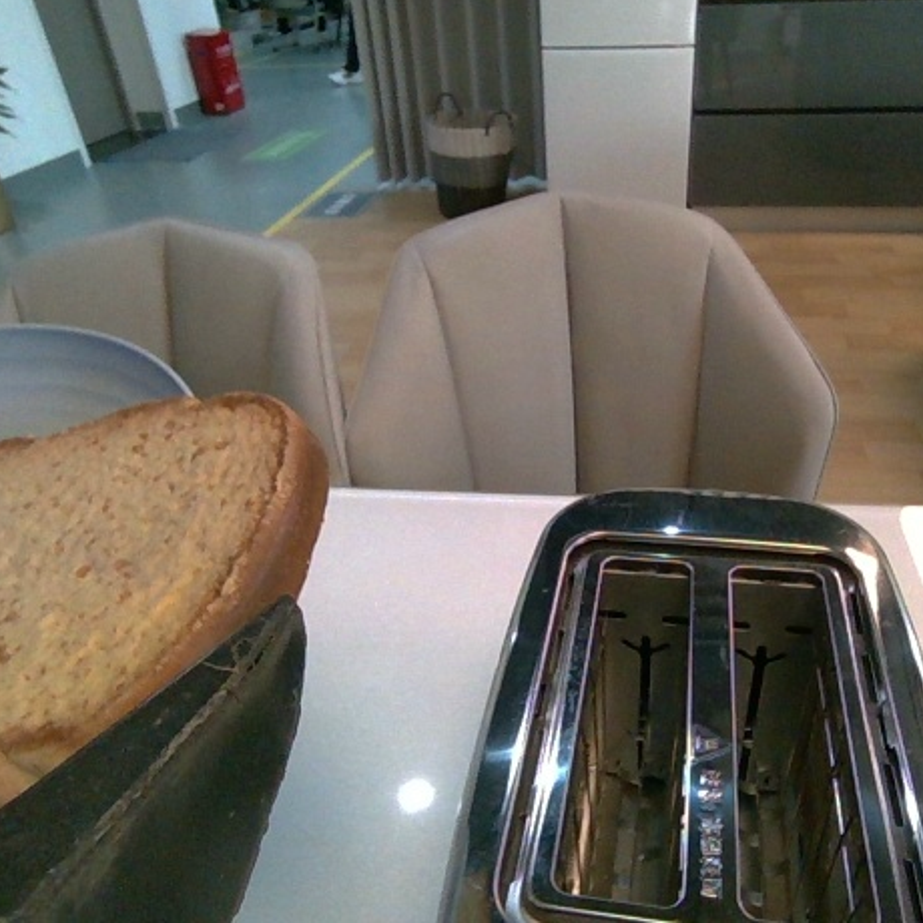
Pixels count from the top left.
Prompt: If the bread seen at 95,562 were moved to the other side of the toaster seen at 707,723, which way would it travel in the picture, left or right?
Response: Right

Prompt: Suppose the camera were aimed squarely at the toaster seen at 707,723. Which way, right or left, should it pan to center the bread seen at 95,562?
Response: Left

